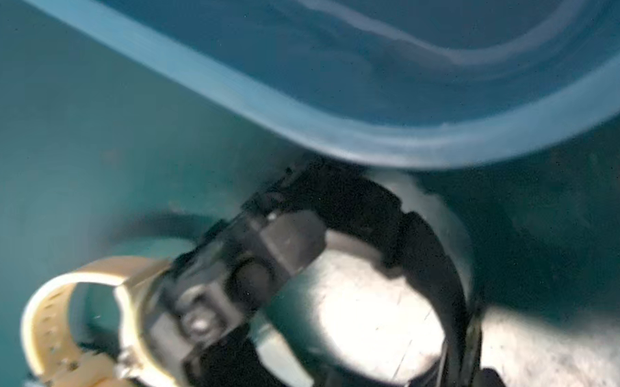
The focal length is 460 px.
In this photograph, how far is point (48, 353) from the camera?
180mm

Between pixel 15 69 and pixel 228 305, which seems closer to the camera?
pixel 228 305

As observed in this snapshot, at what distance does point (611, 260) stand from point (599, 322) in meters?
0.02

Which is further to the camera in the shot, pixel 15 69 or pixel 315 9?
pixel 15 69

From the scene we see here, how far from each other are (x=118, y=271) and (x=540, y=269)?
119 millimetres

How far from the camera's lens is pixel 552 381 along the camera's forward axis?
121 millimetres

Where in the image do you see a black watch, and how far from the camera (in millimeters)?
(281,266), 91 millimeters

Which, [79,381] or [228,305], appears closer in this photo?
[228,305]

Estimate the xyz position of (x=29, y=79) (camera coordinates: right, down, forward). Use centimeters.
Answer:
(-9.8, -3.9, 18.5)

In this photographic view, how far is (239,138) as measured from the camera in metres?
0.15

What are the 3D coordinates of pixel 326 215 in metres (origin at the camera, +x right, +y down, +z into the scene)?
(0.004, 0.004, 0.092)

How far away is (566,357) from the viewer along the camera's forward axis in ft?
0.39

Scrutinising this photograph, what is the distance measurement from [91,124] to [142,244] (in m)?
0.04

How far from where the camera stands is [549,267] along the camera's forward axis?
0.382ft

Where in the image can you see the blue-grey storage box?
(380,152)

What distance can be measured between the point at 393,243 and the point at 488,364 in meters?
0.06

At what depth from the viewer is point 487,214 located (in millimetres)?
121

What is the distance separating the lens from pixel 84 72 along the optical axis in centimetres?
17.3

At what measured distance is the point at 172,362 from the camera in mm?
109
